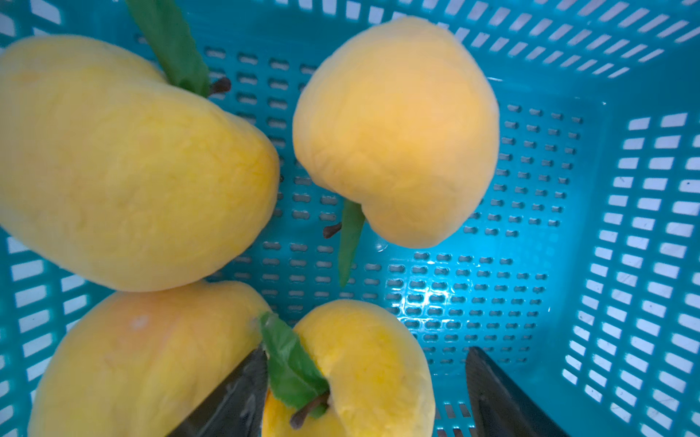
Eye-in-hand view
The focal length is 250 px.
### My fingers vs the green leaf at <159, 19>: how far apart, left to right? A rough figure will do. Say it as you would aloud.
left: six centimetres

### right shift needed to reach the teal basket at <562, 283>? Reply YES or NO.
YES

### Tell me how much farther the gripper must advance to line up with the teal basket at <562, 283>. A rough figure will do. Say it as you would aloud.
seven centimetres

